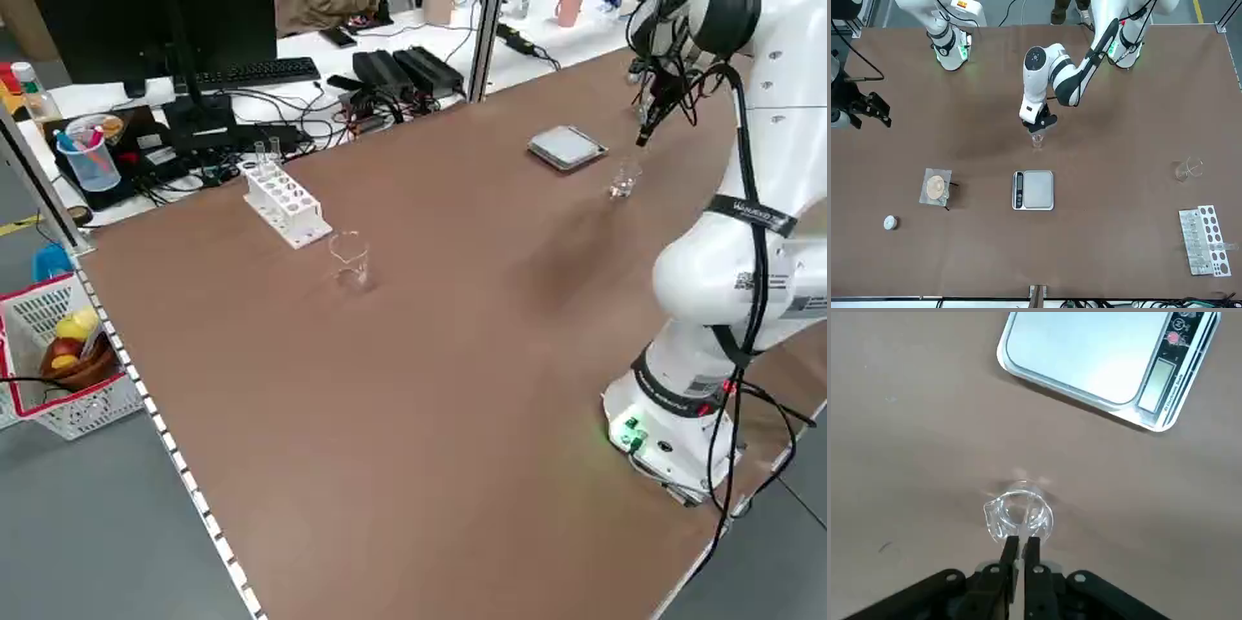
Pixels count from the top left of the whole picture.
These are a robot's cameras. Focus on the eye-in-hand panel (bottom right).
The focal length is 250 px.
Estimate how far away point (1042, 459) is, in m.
0.289
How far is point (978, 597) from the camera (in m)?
0.083
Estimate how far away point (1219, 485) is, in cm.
29.7
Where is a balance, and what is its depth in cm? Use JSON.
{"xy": [1107, 356], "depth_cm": 24.5}
